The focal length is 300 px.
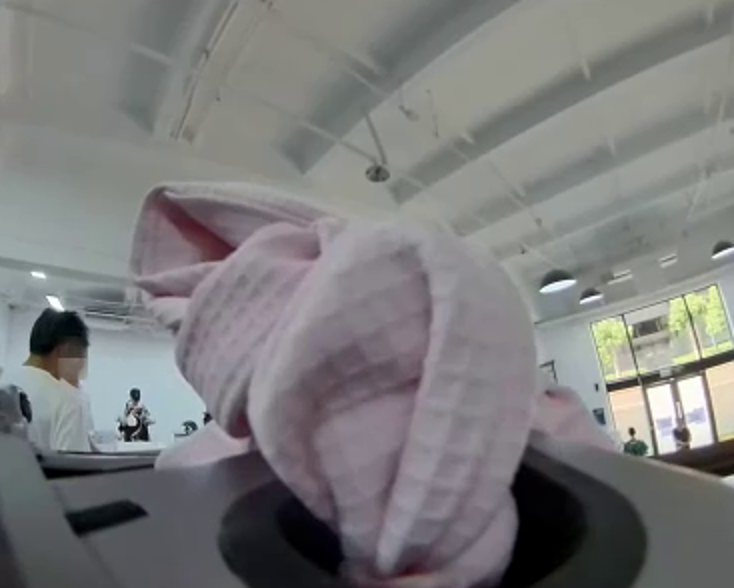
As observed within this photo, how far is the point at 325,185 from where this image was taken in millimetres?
3166

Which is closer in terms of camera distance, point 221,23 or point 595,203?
point 221,23

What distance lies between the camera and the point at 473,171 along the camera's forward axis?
3423 millimetres

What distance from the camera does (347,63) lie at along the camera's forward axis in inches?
76.87

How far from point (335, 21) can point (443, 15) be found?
77.4 centimetres

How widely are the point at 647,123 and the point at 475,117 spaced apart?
232.4cm

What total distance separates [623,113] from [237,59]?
12.629 feet

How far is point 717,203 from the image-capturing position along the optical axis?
2919 mm

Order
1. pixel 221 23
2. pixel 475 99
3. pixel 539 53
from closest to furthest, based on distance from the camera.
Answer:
pixel 221 23 < pixel 539 53 < pixel 475 99

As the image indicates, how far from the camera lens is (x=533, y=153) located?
310.9cm

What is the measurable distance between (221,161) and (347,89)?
124.6cm

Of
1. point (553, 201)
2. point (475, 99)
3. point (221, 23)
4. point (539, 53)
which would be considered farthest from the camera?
point (553, 201)

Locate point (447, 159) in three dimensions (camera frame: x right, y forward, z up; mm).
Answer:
(895, 3228, 1592)

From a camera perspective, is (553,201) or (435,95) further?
(553,201)

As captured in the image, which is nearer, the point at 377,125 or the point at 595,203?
the point at 377,125

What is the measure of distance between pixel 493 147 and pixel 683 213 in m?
4.280

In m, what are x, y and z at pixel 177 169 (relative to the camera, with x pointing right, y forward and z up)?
(-1.577, 2.236, 0.958)

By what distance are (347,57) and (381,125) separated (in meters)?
0.870

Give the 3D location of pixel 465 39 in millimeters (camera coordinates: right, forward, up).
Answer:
(592, 1594, 1777)

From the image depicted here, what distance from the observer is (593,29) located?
149.3cm

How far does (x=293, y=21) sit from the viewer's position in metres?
1.624

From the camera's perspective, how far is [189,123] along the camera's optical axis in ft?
6.930

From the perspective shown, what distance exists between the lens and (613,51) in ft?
5.390
